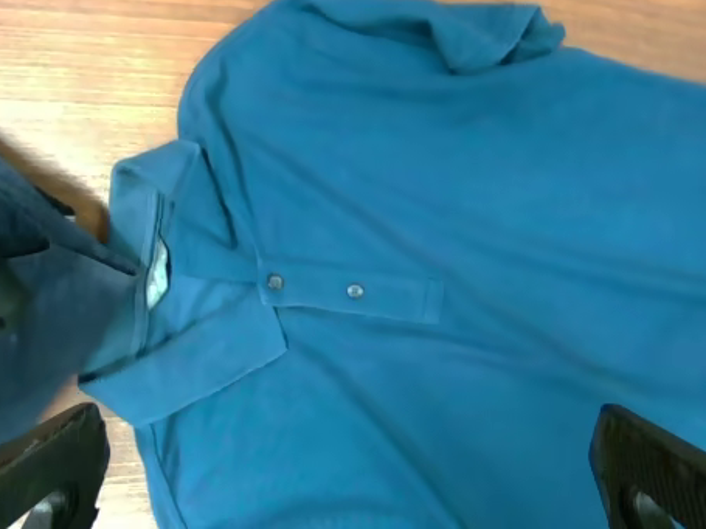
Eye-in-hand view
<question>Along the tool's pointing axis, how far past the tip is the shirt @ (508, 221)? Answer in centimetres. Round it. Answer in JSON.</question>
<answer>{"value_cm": 32}</answer>
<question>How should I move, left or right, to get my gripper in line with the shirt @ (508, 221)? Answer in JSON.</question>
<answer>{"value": "right"}</answer>
